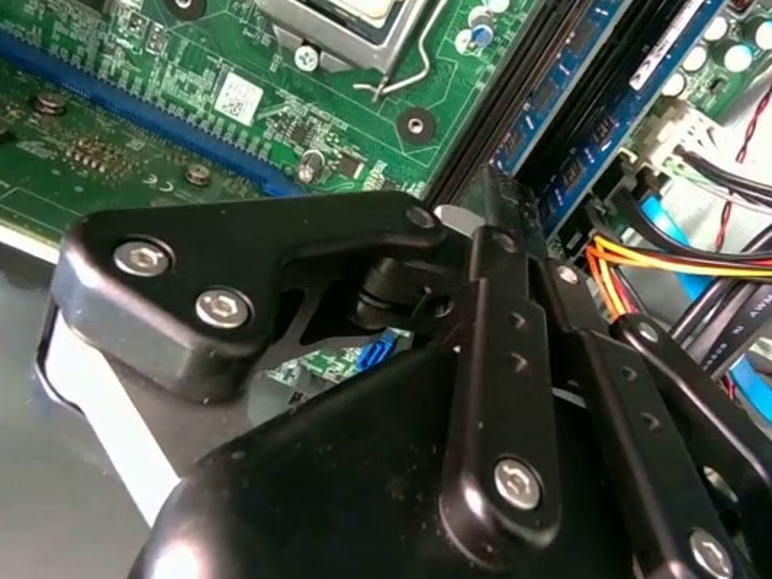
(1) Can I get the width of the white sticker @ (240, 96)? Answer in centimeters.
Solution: 1.2 cm
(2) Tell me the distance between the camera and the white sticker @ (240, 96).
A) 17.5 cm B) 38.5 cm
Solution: A
